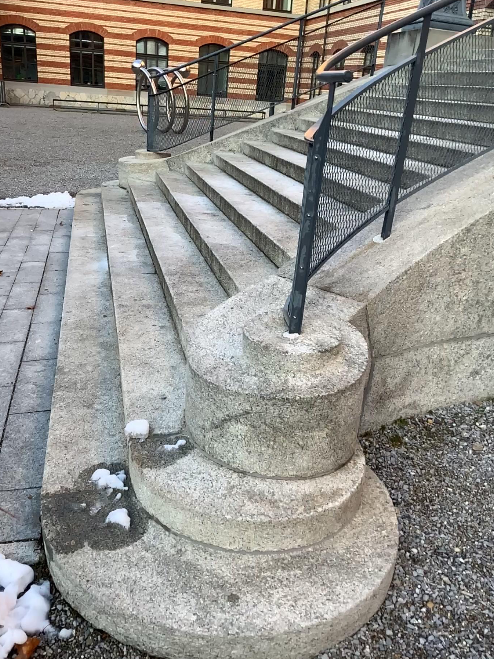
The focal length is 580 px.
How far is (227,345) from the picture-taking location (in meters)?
2.23

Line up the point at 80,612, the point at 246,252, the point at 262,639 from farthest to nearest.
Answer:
the point at 246,252 > the point at 80,612 > the point at 262,639

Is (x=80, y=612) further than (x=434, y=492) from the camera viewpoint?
No

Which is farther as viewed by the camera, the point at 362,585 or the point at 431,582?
the point at 431,582

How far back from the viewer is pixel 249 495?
1.94 metres

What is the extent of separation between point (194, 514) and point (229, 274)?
70.3 inches

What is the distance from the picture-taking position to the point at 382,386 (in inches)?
111

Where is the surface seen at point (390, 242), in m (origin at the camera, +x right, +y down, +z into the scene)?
(0.69, -0.42, 2.79)

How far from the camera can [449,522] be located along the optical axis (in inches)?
90.7

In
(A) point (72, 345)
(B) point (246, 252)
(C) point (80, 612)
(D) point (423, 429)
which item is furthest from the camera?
(B) point (246, 252)

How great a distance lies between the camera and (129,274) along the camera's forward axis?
13.5ft

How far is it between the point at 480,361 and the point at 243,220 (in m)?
2.03

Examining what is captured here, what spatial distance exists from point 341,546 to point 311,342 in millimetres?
700

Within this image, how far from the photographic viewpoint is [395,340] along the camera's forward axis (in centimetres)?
278

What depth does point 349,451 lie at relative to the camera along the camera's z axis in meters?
2.14

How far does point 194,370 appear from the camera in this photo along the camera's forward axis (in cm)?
215

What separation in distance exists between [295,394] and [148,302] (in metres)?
1.81

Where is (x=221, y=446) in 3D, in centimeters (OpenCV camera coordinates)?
(-9, 42, 208)

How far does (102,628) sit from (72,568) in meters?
0.20

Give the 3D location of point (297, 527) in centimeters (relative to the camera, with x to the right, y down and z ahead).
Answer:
(17, 66, 191)

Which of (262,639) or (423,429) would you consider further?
(423,429)

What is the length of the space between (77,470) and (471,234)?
6.85ft

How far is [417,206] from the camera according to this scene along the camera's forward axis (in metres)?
2.94
